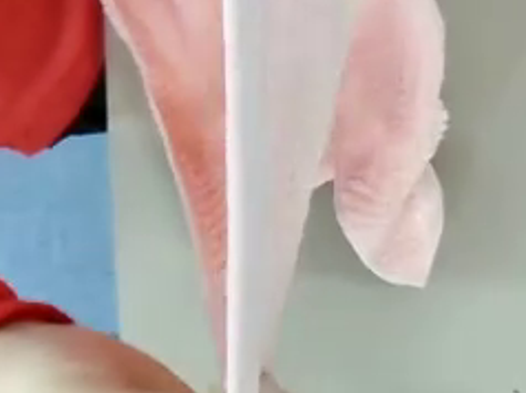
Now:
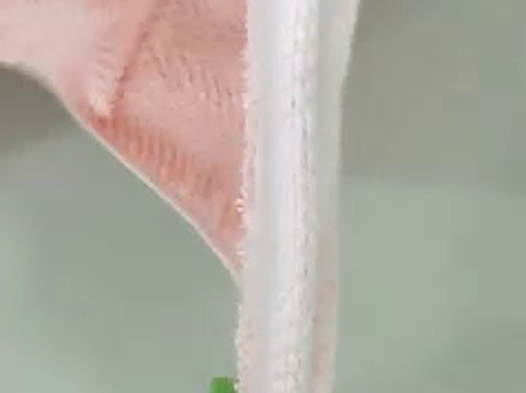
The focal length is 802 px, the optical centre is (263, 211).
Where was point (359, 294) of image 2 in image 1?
[446, 281]
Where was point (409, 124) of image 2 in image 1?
[485, 136]
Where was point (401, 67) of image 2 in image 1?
[476, 88]
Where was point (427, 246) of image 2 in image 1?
[502, 239]
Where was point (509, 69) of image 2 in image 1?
out of view
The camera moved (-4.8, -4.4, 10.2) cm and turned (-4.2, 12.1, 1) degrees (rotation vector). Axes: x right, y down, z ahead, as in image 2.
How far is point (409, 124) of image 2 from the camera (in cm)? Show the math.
In image 1: (485, 136)
Lens distortion: too large to triangulate
Depth by eye ≈ 46.1 cm
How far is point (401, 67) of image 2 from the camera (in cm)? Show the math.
In image 1: (476, 88)
Lens distortion: too large to triangulate
Depth by eye ≈ 45.3 cm
